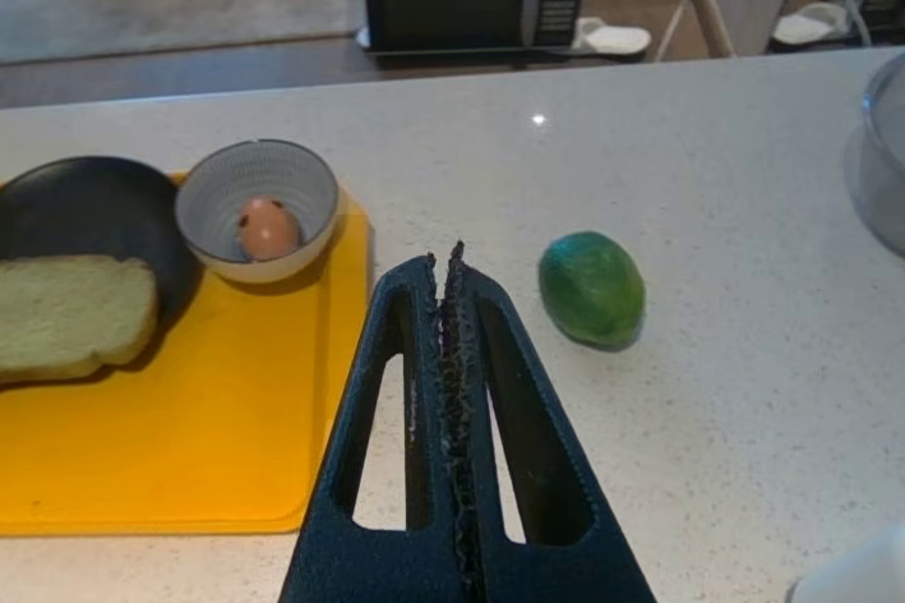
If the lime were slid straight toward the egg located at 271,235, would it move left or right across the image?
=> left
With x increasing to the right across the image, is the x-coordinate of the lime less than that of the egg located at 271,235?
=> no
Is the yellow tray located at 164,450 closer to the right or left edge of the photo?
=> left
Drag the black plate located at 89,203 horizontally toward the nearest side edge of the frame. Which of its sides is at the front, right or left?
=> left
